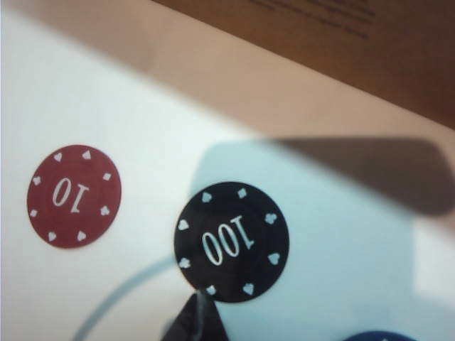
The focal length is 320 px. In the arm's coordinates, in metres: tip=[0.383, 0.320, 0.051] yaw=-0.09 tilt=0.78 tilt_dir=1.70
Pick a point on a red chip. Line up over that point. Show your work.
Red chip: pixel (73, 195)
Where the gripper would land: (210, 290)
Offset right in the image ≈ -0.054 m
Offset up in the image ≈ 0.030 m
Image right, in the arm's axes = (cos(yaw), sin(yaw)) = (cos(-0.09), sin(-0.09)) = (0.996, -0.090)
Image up, in the arm's axes = (-sin(yaw), cos(yaw)) = (0.090, 0.996)
Move = offset right * image right + offset up * image up = -0.054 * (0.996, -0.090) + 0.030 * (0.090, 0.996) = (-0.051, 0.035) m
Target = tip + move = (0.383, 0.320) + (-0.051, 0.035) = (0.332, 0.355) m
Length of the move = sqrt((-0.051)^2 + 0.035^2) = 0.062 m
Lined up before the move (within 0.02 m)? 0.062 >= 0.02, so no
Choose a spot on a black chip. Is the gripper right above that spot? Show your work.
Black chip: pixel (232, 241)
Where the gripper would land: (210, 290)
Offset right in the image ≈ 0.007 m
Offset up in the image ≈ 0.015 m
Image right, in the arm's axes = (cos(yaw), sin(yaw)) = (cos(-0.09), sin(-0.09)) = (0.996, -0.090)
Image up, in the arm's axes = (-sin(yaw), cos(yaw)) = (0.090, 0.996)
Move = offset right * image right + offset up * image up = 0.007 * (0.996, -0.090) + 0.015 * (0.090, 0.996) = (0.008, 0.014) m
Target = tip + move = (0.383, 0.320) + (0.008, 0.014) = (0.391, 0.334) m
Length of the move = sqrt(0.008^2 + 0.014^2) = 0.016 m
Lined up (within 0.02 m)? 0.016 < 0.02, so yes
